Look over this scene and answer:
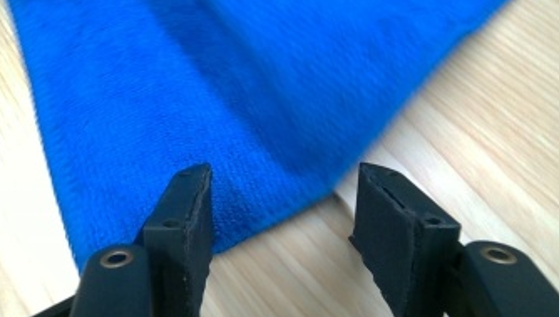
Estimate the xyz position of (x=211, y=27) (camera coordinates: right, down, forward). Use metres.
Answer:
(-0.024, -0.047, 0.129)

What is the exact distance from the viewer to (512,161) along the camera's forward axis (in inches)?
4.87

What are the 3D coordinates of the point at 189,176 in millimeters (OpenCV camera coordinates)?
(-22, 4, 87)

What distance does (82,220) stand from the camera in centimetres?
9.2

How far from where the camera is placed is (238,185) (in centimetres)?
9.6

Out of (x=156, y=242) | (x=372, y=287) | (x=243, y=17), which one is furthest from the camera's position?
(x=243, y=17)

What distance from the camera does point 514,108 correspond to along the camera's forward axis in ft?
0.432

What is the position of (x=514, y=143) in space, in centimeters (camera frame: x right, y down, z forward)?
(7.8, -0.5, 12.6)

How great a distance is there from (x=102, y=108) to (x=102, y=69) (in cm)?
1.6

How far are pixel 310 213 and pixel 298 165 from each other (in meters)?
0.018

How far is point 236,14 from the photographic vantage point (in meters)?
0.127

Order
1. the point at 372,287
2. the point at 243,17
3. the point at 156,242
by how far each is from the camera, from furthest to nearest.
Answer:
1. the point at 243,17
2. the point at 372,287
3. the point at 156,242

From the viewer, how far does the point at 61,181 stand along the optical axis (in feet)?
0.355

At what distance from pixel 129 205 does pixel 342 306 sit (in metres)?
0.065

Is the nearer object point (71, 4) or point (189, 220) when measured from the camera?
point (189, 220)

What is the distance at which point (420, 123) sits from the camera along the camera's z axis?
5.02 inches

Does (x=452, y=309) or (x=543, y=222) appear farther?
(x=543, y=222)

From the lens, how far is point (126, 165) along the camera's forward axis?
0.319 feet

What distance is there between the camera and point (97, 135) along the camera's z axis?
0.101 meters

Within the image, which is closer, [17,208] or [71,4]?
[17,208]

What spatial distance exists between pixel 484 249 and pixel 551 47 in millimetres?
117

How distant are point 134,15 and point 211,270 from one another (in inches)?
3.69

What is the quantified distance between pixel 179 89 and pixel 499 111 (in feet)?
0.357
